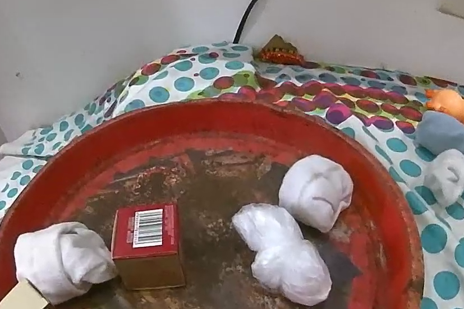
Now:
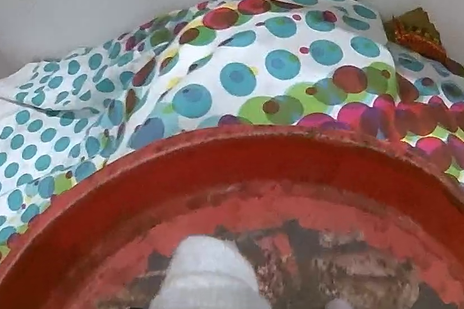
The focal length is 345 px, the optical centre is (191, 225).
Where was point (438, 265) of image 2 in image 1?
[284, 153]
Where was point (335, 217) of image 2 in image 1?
[214, 143]
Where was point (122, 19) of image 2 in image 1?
[92, 84]
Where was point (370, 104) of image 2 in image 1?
[236, 91]
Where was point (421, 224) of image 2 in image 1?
[267, 136]
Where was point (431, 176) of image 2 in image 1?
[258, 105]
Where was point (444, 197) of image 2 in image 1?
[270, 113]
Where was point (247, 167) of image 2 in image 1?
[162, 127]
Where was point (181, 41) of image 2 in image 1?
[129, 85]
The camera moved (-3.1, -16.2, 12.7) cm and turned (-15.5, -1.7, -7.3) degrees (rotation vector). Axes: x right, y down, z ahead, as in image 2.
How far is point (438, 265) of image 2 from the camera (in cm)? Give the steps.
Match in image 1: (284, 153)
Lens distortion: too large to triangulate
Estimated depth ≈ 16.3 cm
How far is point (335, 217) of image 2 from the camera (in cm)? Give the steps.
Match in image 1: (214, 143)
Lens distortion: too large to triangulate
Estimated depth ≈ 18.1 cm
